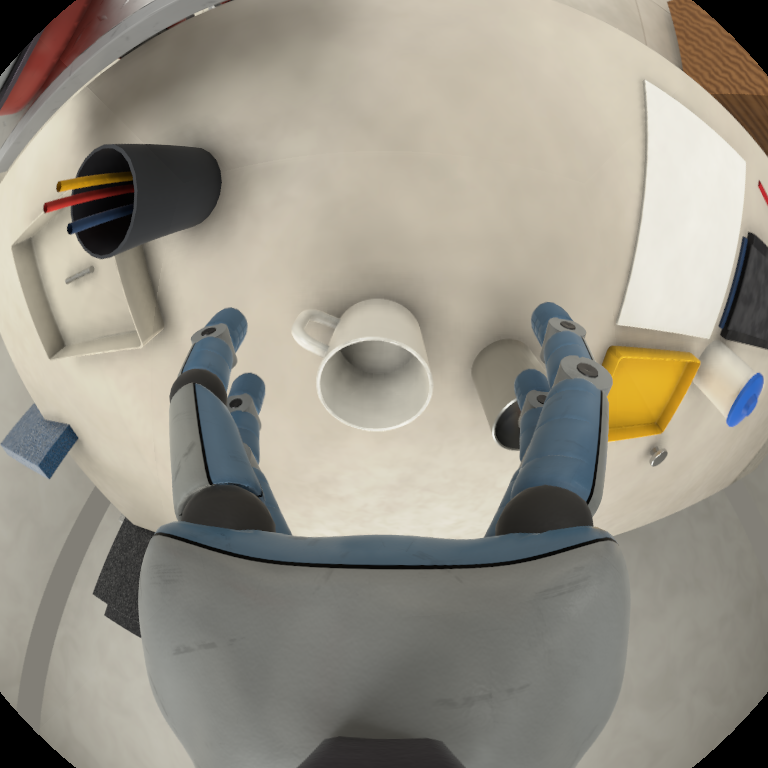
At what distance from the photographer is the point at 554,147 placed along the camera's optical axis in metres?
0.185

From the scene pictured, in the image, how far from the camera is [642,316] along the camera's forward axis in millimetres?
274

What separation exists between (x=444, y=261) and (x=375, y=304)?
0.079 m

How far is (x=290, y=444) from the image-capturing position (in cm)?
42.2

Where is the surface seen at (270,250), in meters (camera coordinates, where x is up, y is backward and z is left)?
(0.132, -0.258, 0.112)

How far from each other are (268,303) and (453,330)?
200mm

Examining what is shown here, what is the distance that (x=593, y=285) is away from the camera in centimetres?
26.5

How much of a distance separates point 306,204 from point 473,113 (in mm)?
177

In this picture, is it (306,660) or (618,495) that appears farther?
(618,495)

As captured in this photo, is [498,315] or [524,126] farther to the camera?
[498,315]

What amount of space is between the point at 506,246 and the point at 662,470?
73.7 cm

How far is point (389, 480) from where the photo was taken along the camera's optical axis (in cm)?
46.8

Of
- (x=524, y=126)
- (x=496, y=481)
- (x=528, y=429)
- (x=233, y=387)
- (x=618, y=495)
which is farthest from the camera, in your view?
(x=618, y=495)

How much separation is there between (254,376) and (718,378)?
0.629m

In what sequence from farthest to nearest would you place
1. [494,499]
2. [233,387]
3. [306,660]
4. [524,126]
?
[494,499]
[524,126]
[233,387]
[306,660]

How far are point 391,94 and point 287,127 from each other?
0.317 ft

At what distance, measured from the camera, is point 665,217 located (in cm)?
19.5

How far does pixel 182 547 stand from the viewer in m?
0.030

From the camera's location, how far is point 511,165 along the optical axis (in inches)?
7.99

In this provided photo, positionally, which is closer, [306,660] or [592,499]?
[306,660]

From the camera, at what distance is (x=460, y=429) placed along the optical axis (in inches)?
15.59

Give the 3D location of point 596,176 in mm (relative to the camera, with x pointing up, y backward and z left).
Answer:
(211, -193, -216)

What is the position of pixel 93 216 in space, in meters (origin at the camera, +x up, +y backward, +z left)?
(0.110, -0.104, 0.190)
